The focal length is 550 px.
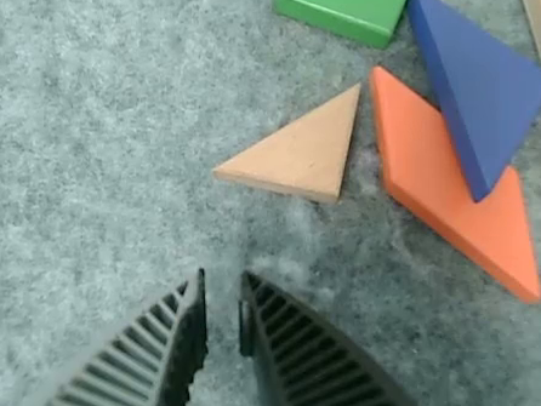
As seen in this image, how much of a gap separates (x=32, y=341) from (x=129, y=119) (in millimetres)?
69

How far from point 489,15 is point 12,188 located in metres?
0.151

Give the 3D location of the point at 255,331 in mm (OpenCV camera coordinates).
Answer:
(-3, 27, 115)

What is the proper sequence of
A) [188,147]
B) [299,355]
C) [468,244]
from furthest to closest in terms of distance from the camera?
[188,147] > [468,244] > [299,355]

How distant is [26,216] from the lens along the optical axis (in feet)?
0.523

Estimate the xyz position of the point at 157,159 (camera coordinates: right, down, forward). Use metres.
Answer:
(-0.033, -0.013, 0.161)

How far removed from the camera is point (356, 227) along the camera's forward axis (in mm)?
153

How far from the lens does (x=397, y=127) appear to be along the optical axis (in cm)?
14.9

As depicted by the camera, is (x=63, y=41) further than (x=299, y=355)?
Yes

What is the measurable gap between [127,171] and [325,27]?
72 mm

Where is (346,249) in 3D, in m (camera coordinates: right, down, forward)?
(0.021, 0.013, 0.152)

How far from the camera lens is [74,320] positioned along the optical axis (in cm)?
15.1

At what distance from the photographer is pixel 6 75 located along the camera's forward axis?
17.0 cm

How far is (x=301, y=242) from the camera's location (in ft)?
0.502

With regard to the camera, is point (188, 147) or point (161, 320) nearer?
point (161, 320)

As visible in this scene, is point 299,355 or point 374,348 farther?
point 374,348

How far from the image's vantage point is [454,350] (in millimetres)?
143

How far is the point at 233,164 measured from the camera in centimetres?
14.9

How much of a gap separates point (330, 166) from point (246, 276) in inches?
1.48

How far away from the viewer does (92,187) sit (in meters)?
0.160

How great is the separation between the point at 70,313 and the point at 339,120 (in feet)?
0.299

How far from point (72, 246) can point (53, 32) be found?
6.9 cm

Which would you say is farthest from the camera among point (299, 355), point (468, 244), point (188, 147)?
point (188, 147)
